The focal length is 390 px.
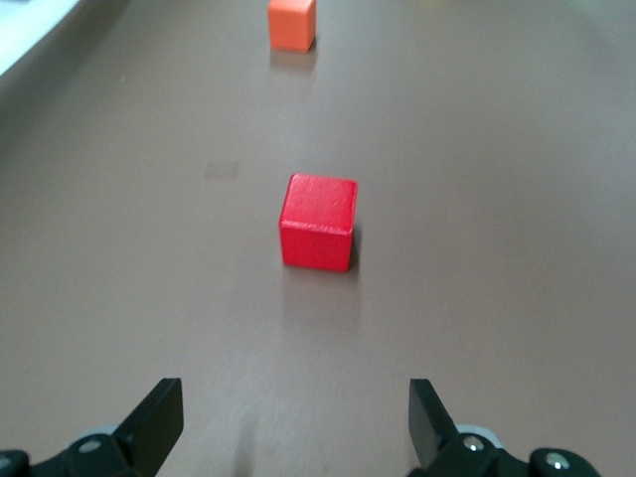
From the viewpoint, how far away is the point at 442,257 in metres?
0.30

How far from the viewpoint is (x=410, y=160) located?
1.201 feet

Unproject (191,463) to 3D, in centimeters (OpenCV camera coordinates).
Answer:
(-7.2, 12.2, 21.1)

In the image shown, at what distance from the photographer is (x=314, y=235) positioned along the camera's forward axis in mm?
258

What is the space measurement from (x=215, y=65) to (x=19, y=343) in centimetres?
35.6

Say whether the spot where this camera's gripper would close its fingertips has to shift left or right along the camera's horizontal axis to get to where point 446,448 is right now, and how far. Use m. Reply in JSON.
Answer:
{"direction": "right", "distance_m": 0.045}

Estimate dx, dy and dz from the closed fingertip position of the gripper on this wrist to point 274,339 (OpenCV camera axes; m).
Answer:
(-0.021, 0.002, 0.092)

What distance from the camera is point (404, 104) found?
420 millimetres

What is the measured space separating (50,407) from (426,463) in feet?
0.73

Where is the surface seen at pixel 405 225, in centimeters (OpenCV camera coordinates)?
(7.0, -1.5, 31.8)

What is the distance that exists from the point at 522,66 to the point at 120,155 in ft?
1.56

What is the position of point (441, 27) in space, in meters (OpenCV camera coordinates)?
(0.169, -0.302, 0.535)

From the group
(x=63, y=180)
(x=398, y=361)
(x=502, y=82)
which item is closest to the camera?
(x=398, y=361)

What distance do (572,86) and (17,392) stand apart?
1.956ft

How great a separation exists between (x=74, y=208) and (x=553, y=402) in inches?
15.04

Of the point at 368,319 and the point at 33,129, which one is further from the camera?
the point at 33,129

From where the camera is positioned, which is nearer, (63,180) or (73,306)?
(73,306)

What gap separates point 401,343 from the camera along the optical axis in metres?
0.26

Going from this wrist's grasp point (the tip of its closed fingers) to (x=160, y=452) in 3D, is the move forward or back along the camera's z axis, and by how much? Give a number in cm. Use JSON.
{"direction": "back", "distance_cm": 3.4}

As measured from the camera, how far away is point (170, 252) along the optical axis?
296mm

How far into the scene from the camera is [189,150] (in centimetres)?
36.7

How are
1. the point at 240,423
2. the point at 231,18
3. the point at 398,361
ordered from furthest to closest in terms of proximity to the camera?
the point at 231,18 → the point at 398,361 → the point at 240,423

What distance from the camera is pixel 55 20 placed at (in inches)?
20.35

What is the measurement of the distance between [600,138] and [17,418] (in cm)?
53.8

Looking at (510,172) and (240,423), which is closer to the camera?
(240,423)

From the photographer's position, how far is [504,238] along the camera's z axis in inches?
12.26

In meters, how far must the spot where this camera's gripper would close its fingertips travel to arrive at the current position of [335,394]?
0.08
